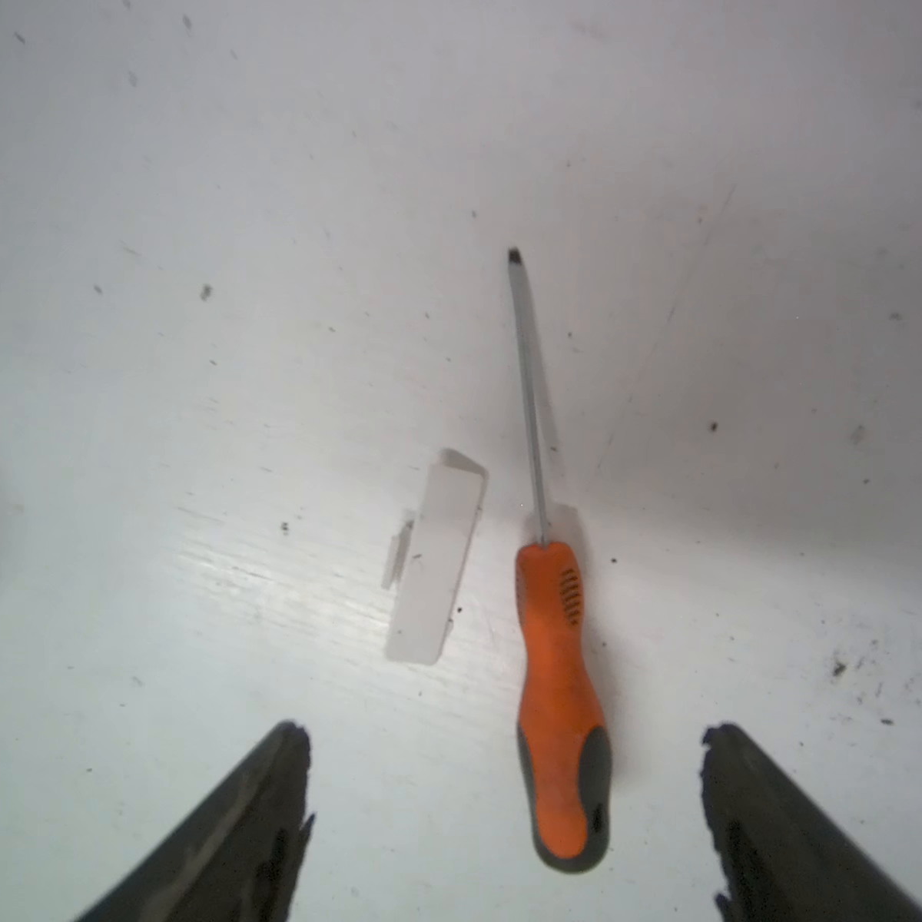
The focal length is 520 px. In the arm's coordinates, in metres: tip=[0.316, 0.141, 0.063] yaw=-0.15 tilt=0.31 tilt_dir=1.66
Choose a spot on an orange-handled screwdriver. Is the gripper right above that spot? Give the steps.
Orange-handled screwdriver: pixel (561, 695)
Where the gripper would land: (512, 626)
Offset right in the image: about 0.013 m
Offset up in the image: about -0.014 m
Image right, in the arm's axes = (cos(yaw), sin(yaw)) = (cos(-0.15), sin(-0.15)) = (0.989, -0.149)
Image up, in the arm's axes = (-sin(yaw), cos(yaw)) = (0.149, 0.989)
Move = offset right * image right + offset up * image up = 0.013 * (0.989, -0.149) + (-0.014) * (0.149, 0.989) = (0.011, -0.016) m
New position = tip + move = (0.316, 0.141) + (0.011, -0.016) = (0.327, 0.125) m
Length of the move = sqrt(0.011^2 + (-0.016)^2) = 0.019 m
Lined up (within 0.02 m)? 0.019 < 0.02, so yes
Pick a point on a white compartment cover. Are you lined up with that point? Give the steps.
White compartment cover: pixel (437, 558)
Where the gripper would land: (512, 626)
Offset right in the image: about -0.023 m
Offset up in the image: about 0.013 m
Image right, in the arm's axes = (cos(yaw), sin(yaw)) = (cos(-0.15), sin(-0.15)) = (0.989, -0.149)
Image up, in the arm's axes = (-sin(yaw), cos(yaw)) = (0.149, 0.989)
Move = offset right * image right + offset up * image up = -0.023 * (0.989, -0.149) + 0.013 * (0.149, 0.989) = (-0.021, 0.016) m
New position = tip + move = (0.316, 0.141) + (-0.021, 0.016) = (0.295, 0.157) m
Length of the move = sqrt((-0.021)^2 + 0.016^2) = 0.026 m
Lined up (within 0.02 m)? 0.026 >= 0.02, so no
